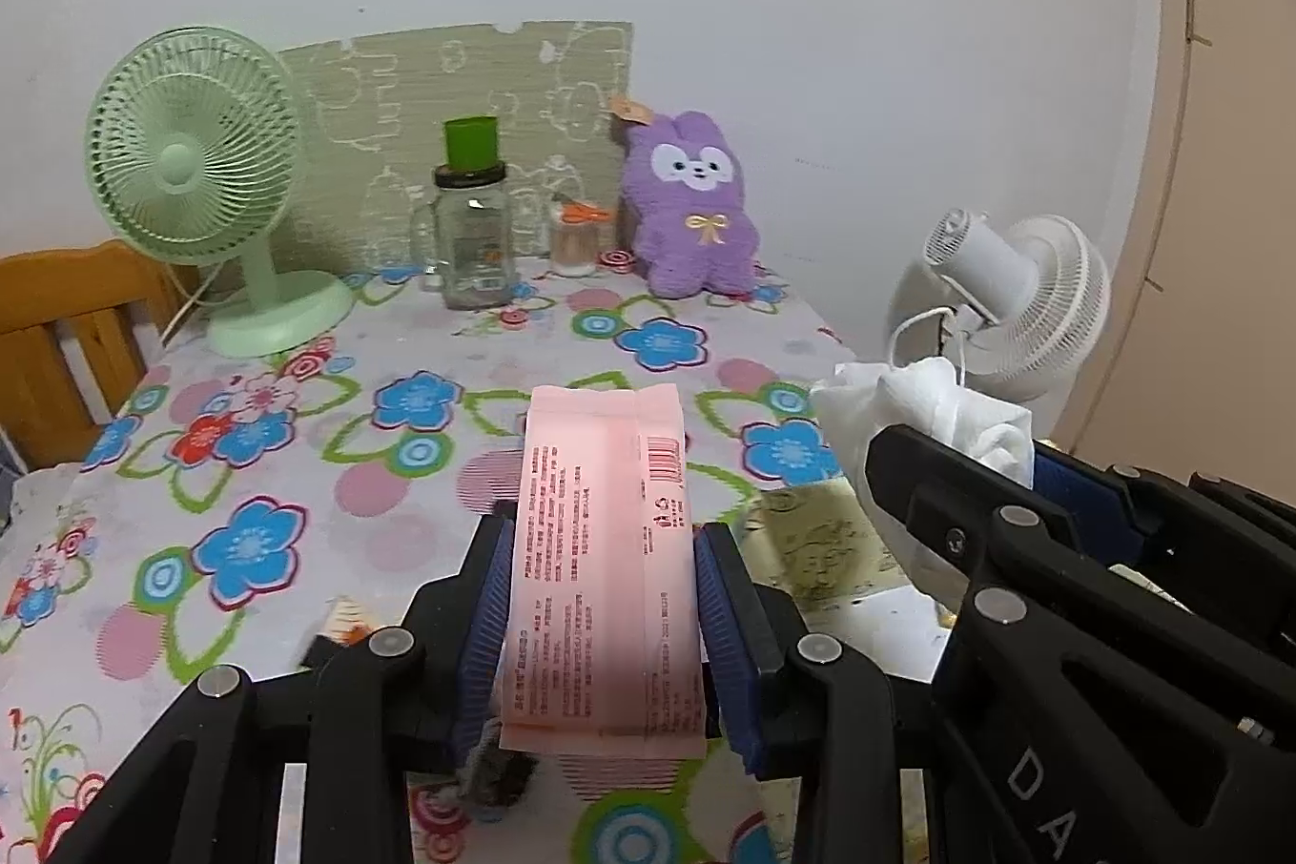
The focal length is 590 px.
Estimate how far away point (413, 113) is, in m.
0.590
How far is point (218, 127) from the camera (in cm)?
35.8
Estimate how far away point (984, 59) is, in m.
0.638
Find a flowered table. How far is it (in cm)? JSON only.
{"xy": [260, 470], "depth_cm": 37.5}
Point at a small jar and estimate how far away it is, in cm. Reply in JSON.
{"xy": [575, 241], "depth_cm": 62.6}
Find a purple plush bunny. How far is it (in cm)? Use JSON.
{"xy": [694, 208], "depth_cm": 58.1}
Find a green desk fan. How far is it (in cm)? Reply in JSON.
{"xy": [203, 184], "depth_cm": 37.6}
